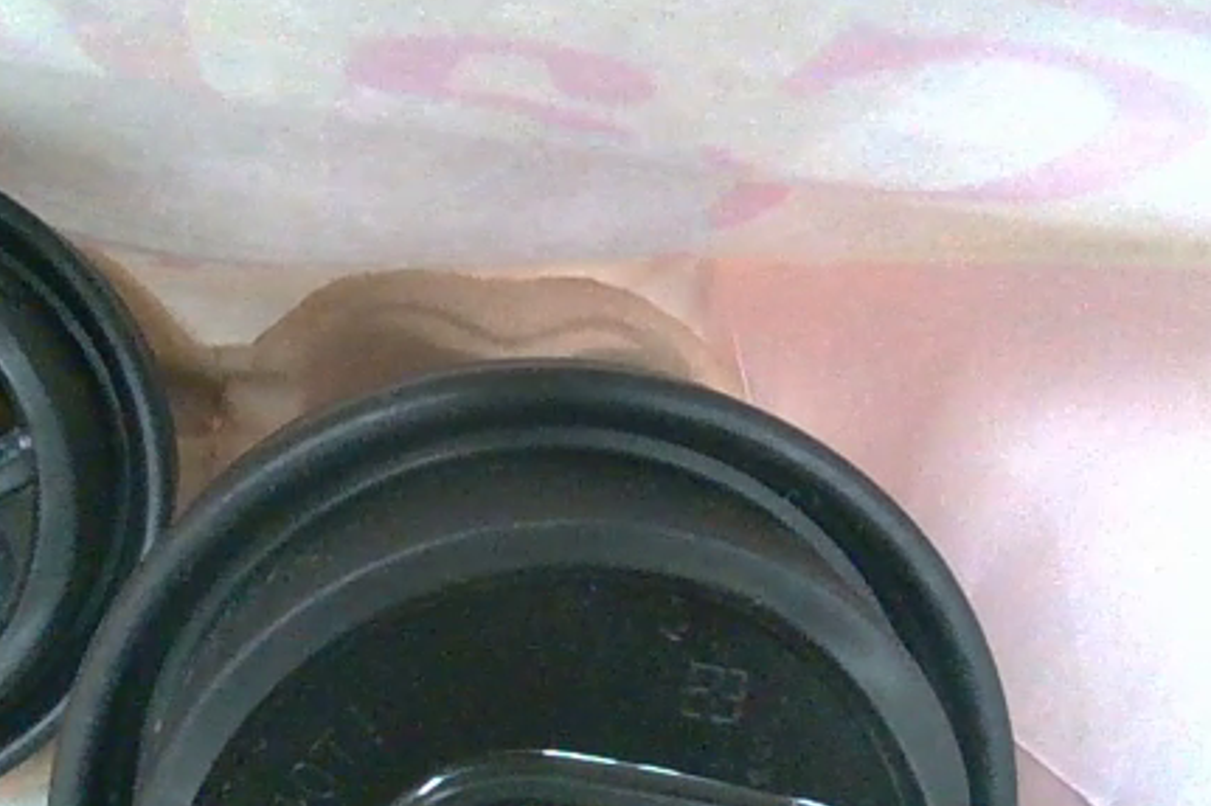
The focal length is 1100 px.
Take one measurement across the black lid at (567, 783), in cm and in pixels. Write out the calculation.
Real size: about 8.5 cm
Edges: (54, 783), (1010, 783)
Size in pixels = 1010 - 54 = 956 px
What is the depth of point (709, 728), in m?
0.087
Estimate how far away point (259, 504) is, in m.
0.091
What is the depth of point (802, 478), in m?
0.094
